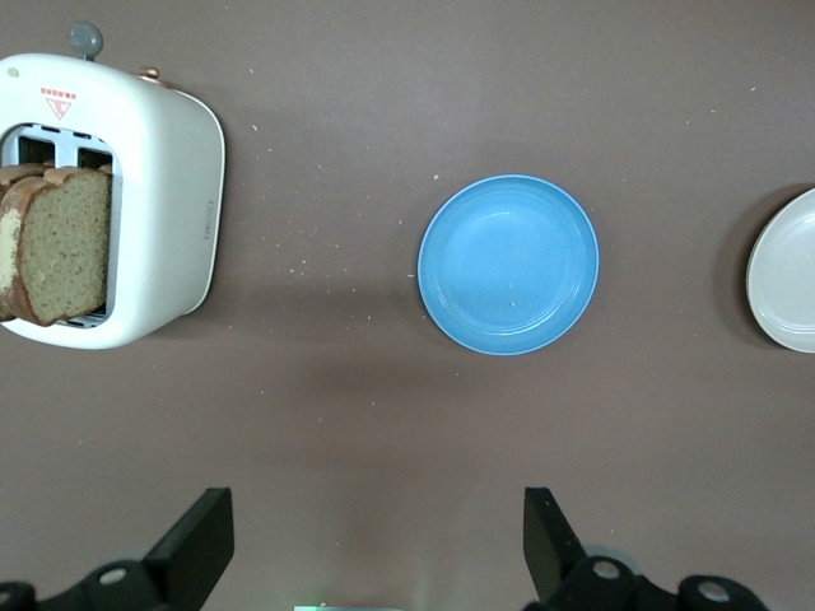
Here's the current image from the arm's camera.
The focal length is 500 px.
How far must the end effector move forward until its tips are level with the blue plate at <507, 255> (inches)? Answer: 15.5 in
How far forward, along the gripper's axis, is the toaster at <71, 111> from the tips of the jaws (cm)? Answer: 20.8 cm
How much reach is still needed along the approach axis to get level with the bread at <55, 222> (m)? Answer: 0.176 m
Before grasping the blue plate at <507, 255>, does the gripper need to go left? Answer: No
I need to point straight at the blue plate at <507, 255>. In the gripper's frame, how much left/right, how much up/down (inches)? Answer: Right: 4.6 in and up: 3.5 in
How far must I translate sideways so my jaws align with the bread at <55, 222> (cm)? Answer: Left: 23.1 cm
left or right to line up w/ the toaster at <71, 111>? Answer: Left
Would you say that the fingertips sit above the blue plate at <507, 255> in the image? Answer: No
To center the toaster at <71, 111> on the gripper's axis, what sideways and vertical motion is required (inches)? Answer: Left: 9.3 in and up: 7.5 in
